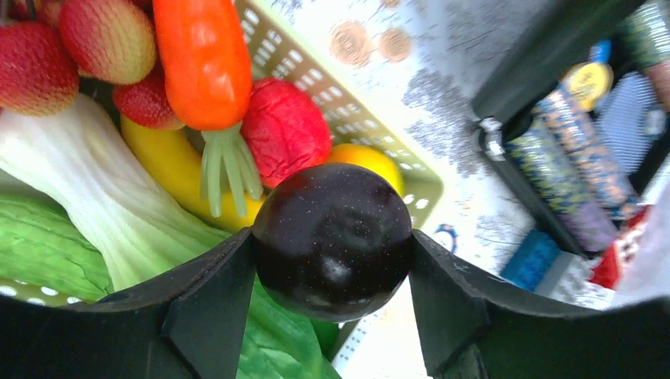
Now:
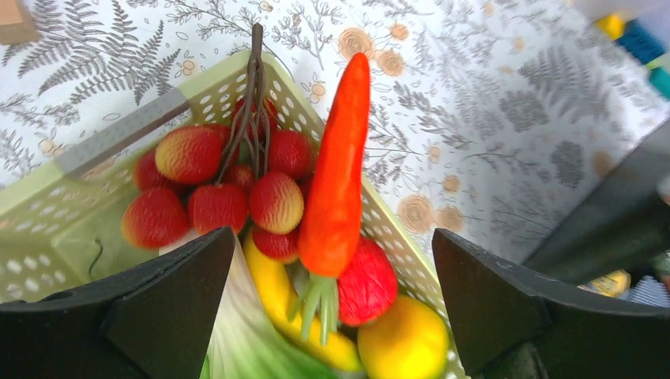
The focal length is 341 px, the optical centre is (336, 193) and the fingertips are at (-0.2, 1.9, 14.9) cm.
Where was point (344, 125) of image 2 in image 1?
out of view
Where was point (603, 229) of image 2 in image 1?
out of view
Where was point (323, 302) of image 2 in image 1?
[227, 165]
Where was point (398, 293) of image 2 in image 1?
[336, 140]
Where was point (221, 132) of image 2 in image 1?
out of view
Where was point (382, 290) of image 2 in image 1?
[306, 137]
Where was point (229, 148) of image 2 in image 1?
out of view
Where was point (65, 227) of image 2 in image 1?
out of view
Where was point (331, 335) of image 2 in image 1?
[253, 204]
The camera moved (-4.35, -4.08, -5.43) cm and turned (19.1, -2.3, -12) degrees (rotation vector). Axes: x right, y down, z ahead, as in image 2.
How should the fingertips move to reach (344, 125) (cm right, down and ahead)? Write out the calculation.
Same point in image 1: out of view, so can't triangulate
Estimated depth ≈ 20.5 cm
Right of the camera = (x - centre x) · depth / focal length = (344 - 336) · 20.5 / 341 = 0.5 cm
Down from the camera = (y - centre y) · depth / focal length = (125 - 193) · 20.5 / 341 = -4.1 cm
From the fingertips = (right, down, depth) - fingertips = (0.5, -4.1, 20.5) - (-0.2, 1.9, 14.9) = (0.7, -6.0, 5.6) cm
If I closed now, would that point be between the fingertips? no
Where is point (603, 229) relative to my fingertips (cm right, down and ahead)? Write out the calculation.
Same point in image 1: out of view, so can't triangulate
Estimated depth ≈ 21.0 cm
Right of the camera ≈ 16.7 cm
Down from the camera ≈ 2.3 cm
From the fingertips = (right, down, depth) - fingertips = (16.7, 2.3, 21.0) - (-0.2, 1.9, 14.9) = (16.9, 0.4, 6.1) cm
If I closed now, would that point be between the fingertips? no
